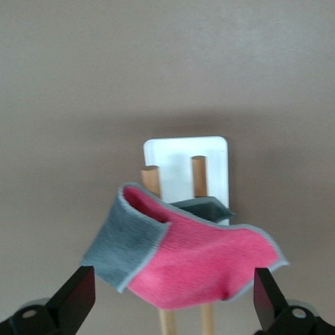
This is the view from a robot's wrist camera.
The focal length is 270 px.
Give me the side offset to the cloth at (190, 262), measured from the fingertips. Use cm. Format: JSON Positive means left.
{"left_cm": -0.8}
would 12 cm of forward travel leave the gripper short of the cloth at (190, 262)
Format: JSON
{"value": false}
